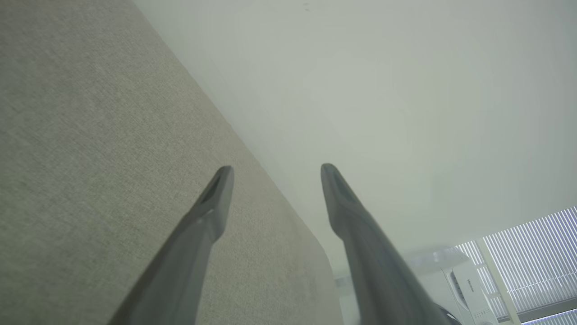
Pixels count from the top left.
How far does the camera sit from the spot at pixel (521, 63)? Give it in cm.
61.4 centimeters.

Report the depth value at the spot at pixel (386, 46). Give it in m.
0.567 meters.

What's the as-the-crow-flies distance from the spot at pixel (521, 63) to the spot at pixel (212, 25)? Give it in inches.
34.7 inches.

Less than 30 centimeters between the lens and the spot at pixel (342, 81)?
Nope.

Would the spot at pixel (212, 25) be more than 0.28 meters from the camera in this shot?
Yep.

